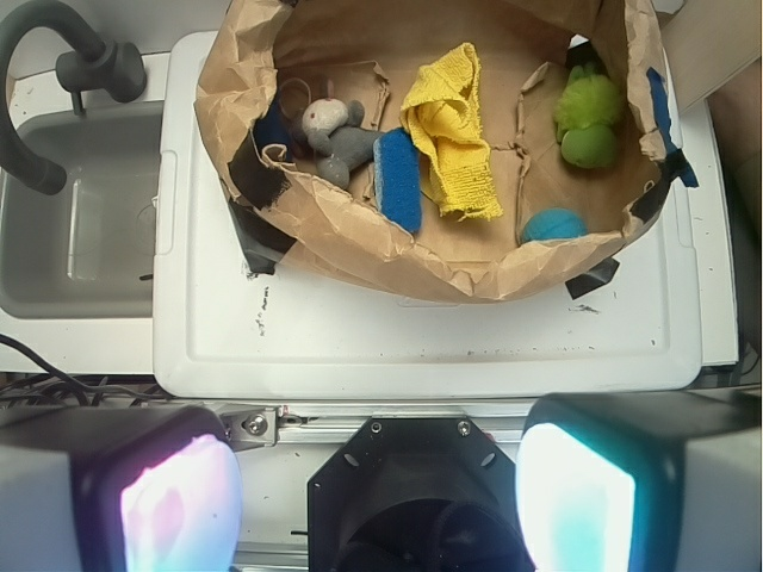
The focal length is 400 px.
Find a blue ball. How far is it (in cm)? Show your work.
Pixel: (553, 227)
Endpoints: (525, 227), (583, 221)
Apparent span = √((583 − 525)² + (227 − 221)²) = 58 px
Physical span ≈ 3.6 cm
Distance = focal length × physical span / apparent span = 400 × 3.6 / 58 = 24.8 cm
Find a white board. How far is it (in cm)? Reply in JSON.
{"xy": [430, 340], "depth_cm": 28.8}
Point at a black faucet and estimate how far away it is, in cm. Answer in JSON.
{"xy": [72, 60], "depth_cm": 29.6}
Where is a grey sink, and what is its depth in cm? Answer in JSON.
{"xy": [84, 227], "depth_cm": 39.4}
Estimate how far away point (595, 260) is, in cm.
17.1
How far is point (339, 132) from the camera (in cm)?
26.5
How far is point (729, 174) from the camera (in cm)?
30.1
